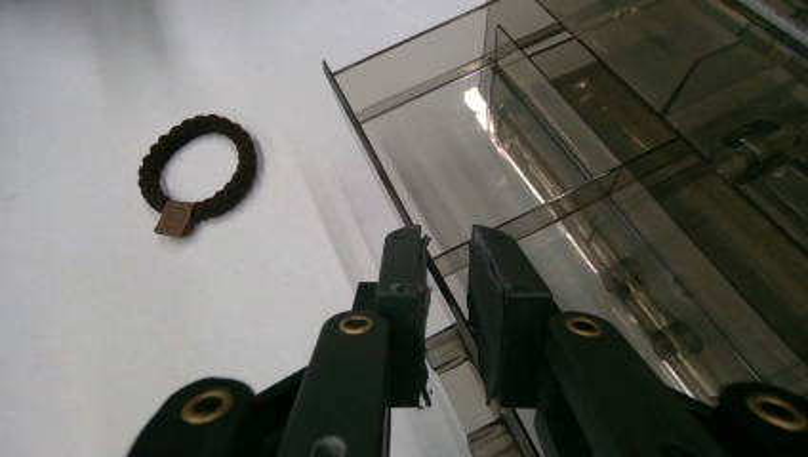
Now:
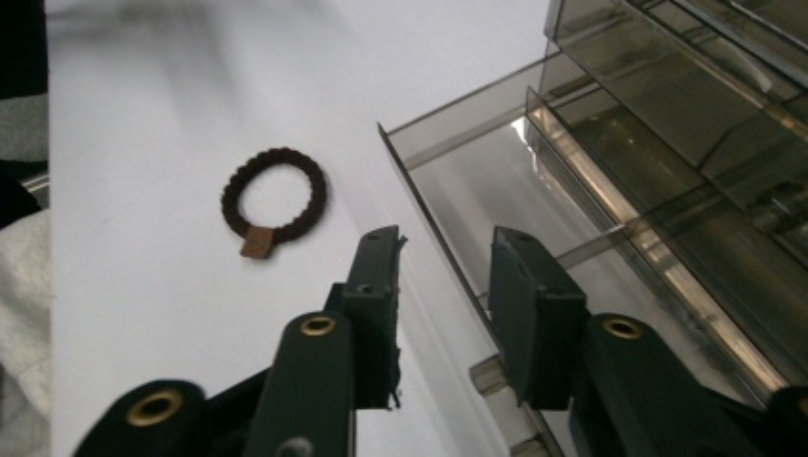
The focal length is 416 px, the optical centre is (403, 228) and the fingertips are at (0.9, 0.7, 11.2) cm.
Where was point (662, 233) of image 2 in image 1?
[616, 199]
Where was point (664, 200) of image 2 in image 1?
[622, 162]
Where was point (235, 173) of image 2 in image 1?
[156, 143]
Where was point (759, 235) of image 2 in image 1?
[723, 184]
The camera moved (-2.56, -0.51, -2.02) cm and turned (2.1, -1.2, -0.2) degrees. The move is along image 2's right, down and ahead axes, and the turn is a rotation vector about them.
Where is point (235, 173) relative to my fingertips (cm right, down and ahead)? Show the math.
Same point in image 1: (156, 143)
Lens distortion: small
Corrected for the turn = (156, 143) rotated by (-2.1, 1.2, 0.2) degrees = (170, 159)
Shift in x = 170 − 235 = -65 px
Pixels from centre = 170 − 403 = -233 px
Depth = (focal length × move right − pixels from centre × move ahead) ÷ shift = (416 × (-2.56) − (-233) × (-2.02)) ÷ (-65) = (-1064.96 − 470.66) ÷ (-65) = -1535.62 ÷ (-65) = 23.6 cm
Right of the camera = (x − centre x) × depth ÷ focal length = (235 − 403) × 23.6 ÷ 416 = -9.5 cm
Down from the camera = (y − centre y) × depth ÷ focal length = (173 − 228) × 23.6 ÷ 416 = -3.1 cm
Offset = (right, down, depth) − fingertips = (-9.5, -3.1, 23.6) − (0.9, 0.7, 11.2) = (-10.4, -3.8, 12.4) cm
Between the fingers? no
